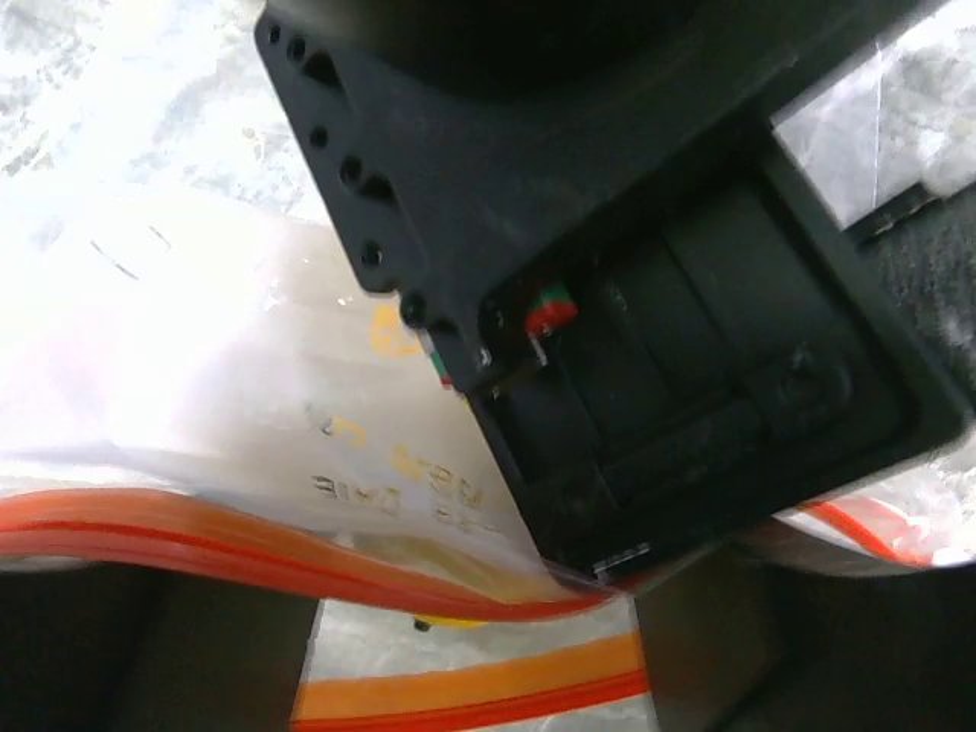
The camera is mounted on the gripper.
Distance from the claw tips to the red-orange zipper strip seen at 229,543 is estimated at 7.4 centimetres.
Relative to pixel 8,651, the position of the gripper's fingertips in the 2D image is higher.
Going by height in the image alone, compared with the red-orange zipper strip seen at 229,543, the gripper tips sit higher.
